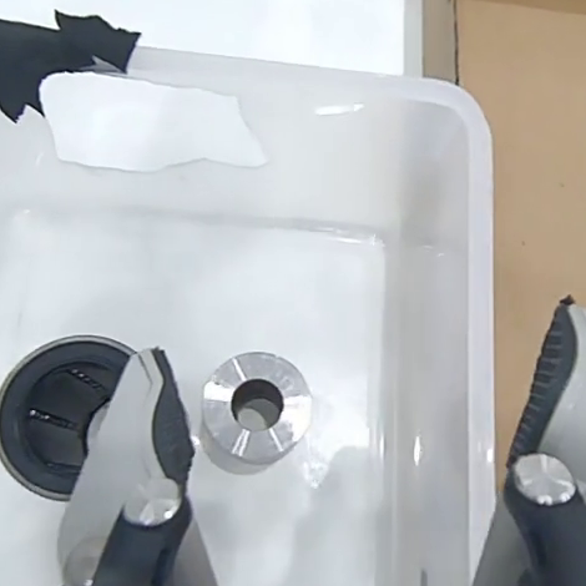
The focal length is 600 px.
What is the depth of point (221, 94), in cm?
19.4
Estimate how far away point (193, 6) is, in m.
0.301
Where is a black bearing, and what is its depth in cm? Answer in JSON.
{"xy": [54, 432], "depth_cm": 20.1}
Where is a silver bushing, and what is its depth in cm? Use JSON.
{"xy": [254, 410], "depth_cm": 22.3}
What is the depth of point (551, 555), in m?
0.078
